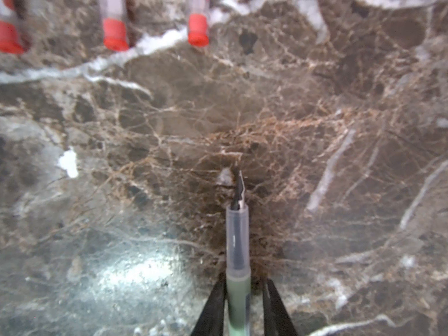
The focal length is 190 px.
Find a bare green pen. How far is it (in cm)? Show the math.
Position in the image: (237, 237)
Opposite edges: (226, 253), (249, 253)
Span in pixels = 249 - 226 = 23 px
Actual span ~ 1.0 cm
Distance = focal length * actual span / span in pixels = 190 * 1.0 / 23 = 8.3 cm
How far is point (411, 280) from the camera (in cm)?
10.9
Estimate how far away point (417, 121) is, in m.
0.09
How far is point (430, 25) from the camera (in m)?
0.09
